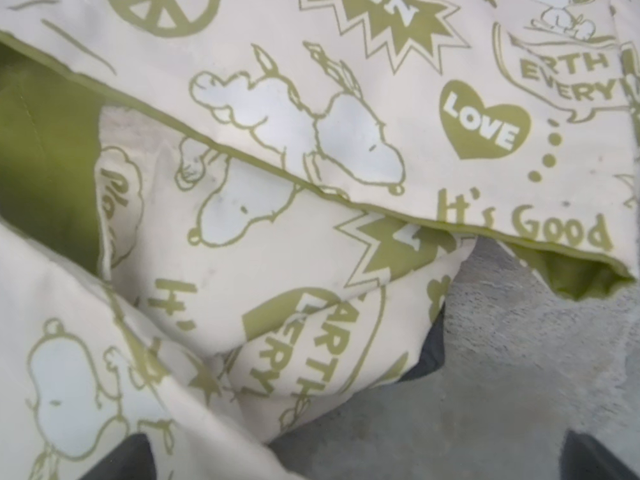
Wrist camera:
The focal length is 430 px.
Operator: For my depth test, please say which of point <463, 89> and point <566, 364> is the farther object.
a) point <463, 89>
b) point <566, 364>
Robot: b
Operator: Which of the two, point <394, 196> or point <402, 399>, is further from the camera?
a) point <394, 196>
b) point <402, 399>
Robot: b
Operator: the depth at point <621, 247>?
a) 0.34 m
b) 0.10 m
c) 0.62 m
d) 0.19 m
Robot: b
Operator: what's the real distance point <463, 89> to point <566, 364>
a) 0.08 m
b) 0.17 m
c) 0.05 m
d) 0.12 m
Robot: d
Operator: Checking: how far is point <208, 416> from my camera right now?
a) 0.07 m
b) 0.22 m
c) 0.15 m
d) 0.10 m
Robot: d
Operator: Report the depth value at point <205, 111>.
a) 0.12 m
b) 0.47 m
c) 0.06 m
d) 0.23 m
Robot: a
